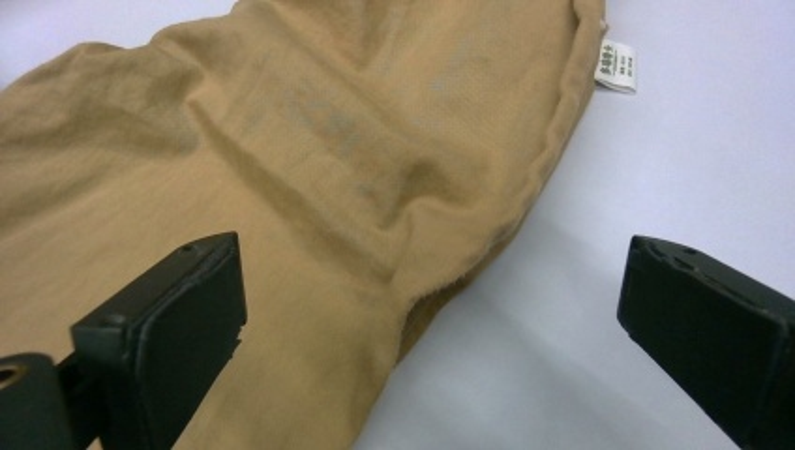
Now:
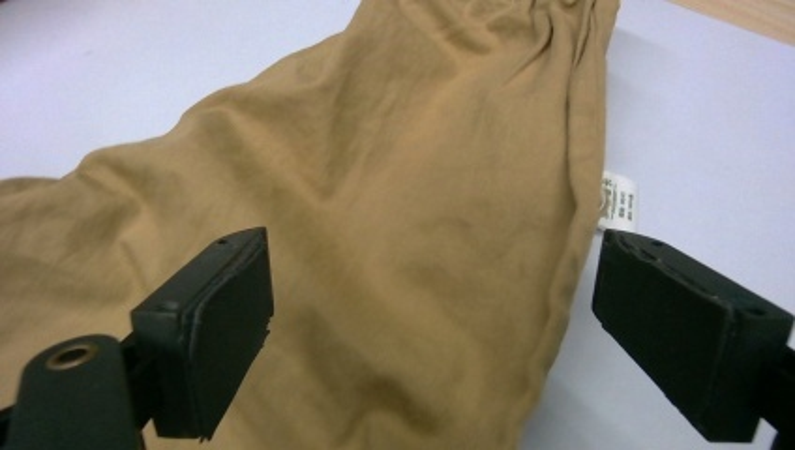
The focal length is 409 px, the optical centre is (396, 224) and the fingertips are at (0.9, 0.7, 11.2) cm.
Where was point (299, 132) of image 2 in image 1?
[336, 12]
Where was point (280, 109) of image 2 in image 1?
out of view
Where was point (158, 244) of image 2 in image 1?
[222, 98]
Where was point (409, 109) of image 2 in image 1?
out of view
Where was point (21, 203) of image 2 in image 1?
[110, 59]
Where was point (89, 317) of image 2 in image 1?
[163, 165]
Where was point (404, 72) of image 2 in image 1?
out of view
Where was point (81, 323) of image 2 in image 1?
[157, 169]
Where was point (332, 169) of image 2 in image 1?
[366, 44]
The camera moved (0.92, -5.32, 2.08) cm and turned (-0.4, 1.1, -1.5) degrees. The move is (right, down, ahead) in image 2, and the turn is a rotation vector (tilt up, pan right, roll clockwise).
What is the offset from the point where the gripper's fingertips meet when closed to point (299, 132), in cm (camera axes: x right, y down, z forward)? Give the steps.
Same point in image 1: (336, 12)
Lens distortion: small
Without the rotation = (336, 12) rotated by (0.4, -1.1, 1.5) degrees = (333, 6)
Shift in y = 6 - 132 = -126 px
Pixels from centre = 6 - 224 = -218 px
Depth = (focal length · move down - pixels from centre · move ahead) / shift = (409 · (-5.32) - (-218) · 2.08) / (-126) = (-2175.88 - (-453.44)) / (-126) = -1722.44 / (-126) = 13.7 cm
Right of the camera = (x - centre x) · depth / focal length = (299 - 396) · 13.7 / 409 = -3.2 cm
Down from the camera = (y - centre y) · depth / focal length = (132 - 224) · 13.7 / 409 = -3.1 cm
Offset = (right, down, depth) - fingertips = (-3.2, -3.1, 13.7) - (0.9, 0.7, 11.2) = (-4.1, -3.8, 2.5) cm
If I closed now, would that point be between the fingertips? no
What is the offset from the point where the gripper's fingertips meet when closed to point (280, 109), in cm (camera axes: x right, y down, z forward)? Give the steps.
Same point in image 1: out of view, so can't triangulate
Depth ≈ 13.9 cm
Right of the camera = (x - centre x) · depth / focal length = (280 - 396) · 13.9 / 409 = -3.9 cm
Down from the camera = (y - centre y) · depth / focal length = (109 - 224) · 13.9 / 409 = -3.9 cm
Offset = (right, down, depth) - fingertips = (-3.9, -3.9, 13.9) - (0.9, 0.7, 11.2) = (-4.8, -4.6, 2.7) cm
If I closed now, would that point be between the fingertips? no
